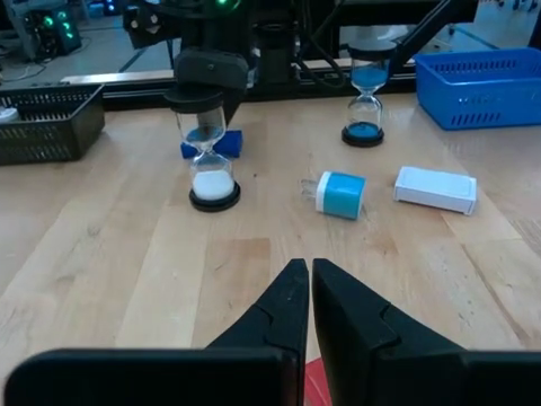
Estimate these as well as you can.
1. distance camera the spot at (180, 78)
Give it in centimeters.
28.1 cm from the camera.
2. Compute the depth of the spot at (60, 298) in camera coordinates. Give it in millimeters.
Around 247 mm.
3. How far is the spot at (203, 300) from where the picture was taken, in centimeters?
23.9 cm, roughly.
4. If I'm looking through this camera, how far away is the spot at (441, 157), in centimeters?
Maybe 36.4 cm.
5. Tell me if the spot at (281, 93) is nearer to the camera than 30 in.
Yes
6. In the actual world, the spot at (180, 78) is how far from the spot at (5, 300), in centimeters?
Around 20.1 cm.
